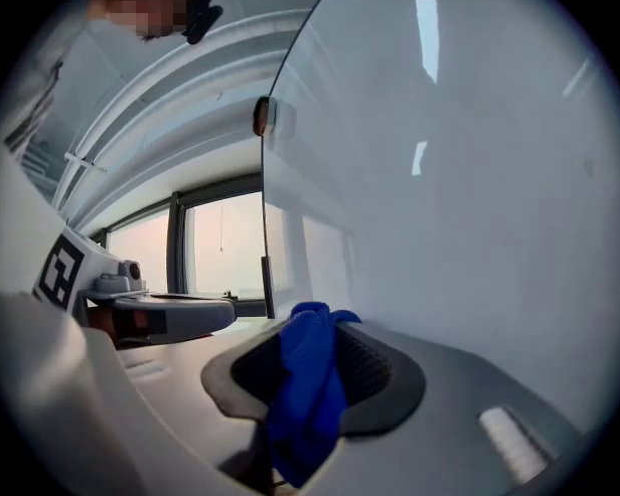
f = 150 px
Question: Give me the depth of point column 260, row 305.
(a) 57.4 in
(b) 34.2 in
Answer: (b)

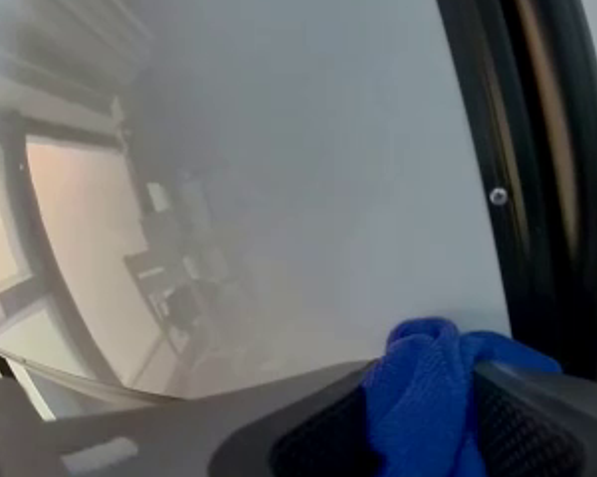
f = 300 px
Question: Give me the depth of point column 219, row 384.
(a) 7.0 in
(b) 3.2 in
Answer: (a)

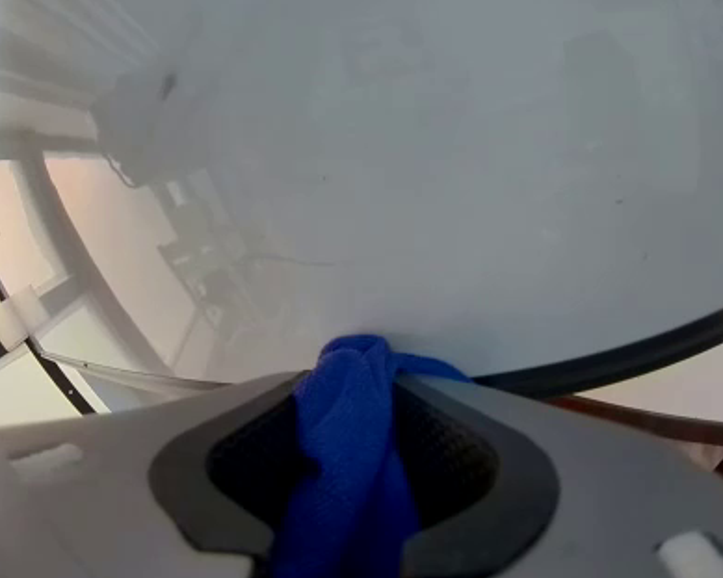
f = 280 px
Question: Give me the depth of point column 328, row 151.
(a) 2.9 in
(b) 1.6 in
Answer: (a)

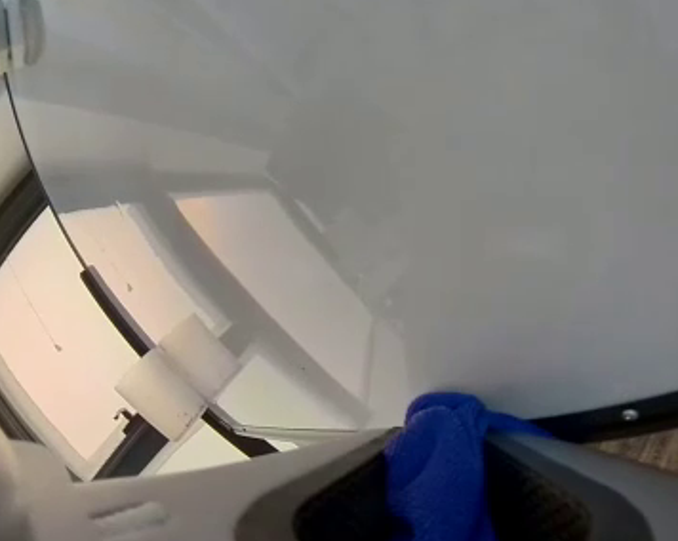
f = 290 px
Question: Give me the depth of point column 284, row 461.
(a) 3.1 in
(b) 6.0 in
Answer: (a)

